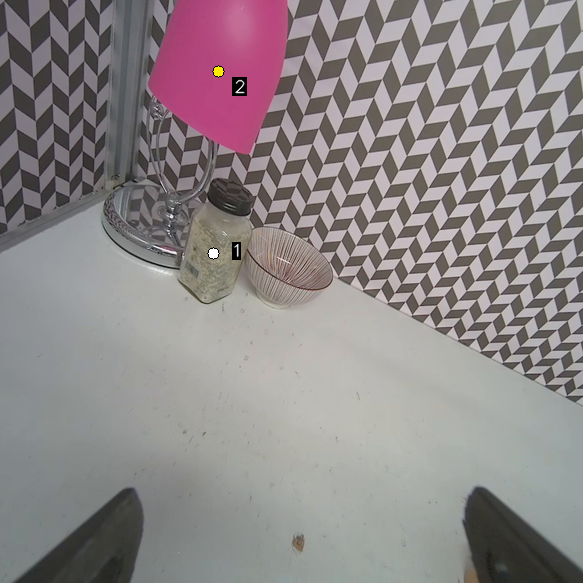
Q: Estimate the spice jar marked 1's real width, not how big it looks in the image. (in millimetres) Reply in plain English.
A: To grasp the spice jar marked 1, the gripper must open about 59 mm.
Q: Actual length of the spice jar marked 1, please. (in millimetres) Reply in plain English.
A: At its longest, the spice jar marked 1 measures roughly 122 mm.
